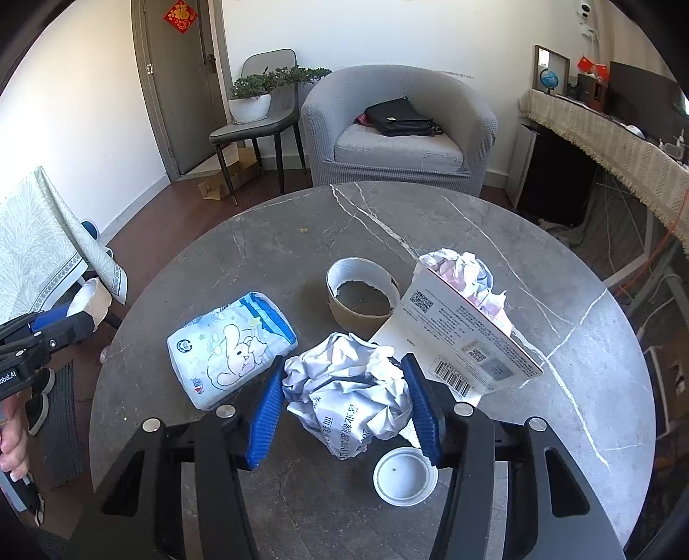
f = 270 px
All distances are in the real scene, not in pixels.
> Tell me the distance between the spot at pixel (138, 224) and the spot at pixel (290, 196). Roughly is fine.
180cm
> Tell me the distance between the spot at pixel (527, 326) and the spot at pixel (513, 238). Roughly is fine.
11cm
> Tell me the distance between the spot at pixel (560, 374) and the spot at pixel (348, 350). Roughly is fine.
15cm
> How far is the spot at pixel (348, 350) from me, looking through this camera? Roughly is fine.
11cm
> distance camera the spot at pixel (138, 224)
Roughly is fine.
140cm
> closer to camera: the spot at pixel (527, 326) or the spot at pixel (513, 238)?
The spot at pixel (527, 326)
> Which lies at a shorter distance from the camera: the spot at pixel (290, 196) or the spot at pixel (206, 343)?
The spot at pixel (206, 343)
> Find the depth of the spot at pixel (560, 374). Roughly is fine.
13cm
